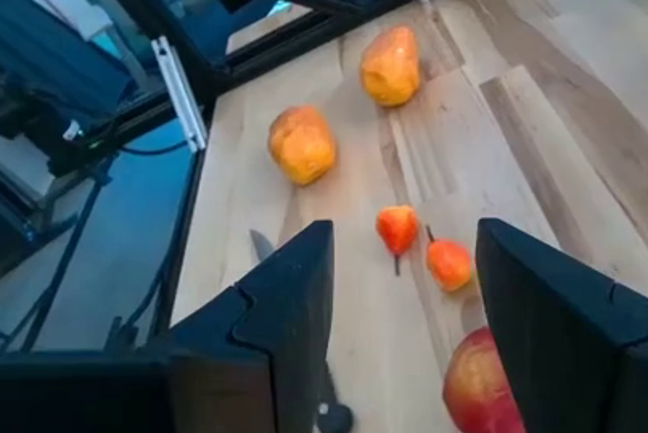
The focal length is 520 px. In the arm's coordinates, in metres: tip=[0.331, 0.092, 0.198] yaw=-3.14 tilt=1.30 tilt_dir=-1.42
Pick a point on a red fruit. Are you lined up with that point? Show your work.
Red fruit: pixel (476, 390)
Spot straight below the gripper: below the picture
Offset right in the picture ≈ -0.036 m
Offset up in the picture ≈ 0.041 m
Picture right, in the arm's axes = (cos(yaw), sin(yaw)) = (cos(-3.14), sin(-3.14)) = (-1.000, -0.002)
Picture up, in the arm's axes = (-sin(yaw), cos(yaw)) = (0.002, -1.000)
Move = offset right × picture right + offset up × picture up = -0.036 × (-1.000, -0.002) + 0.041 × (0.002, -1.000) = (0.036, -0.041) m
Goal = tip + move = (0.331, 0.092) + (0.036, -0.041) = (0.367, 0.051) m
Length of the move = √(0.036² + (-0.041)²) = 0.055 m
Lined up (within 0.02 m)? 0.055 ≥ 0.02, so no
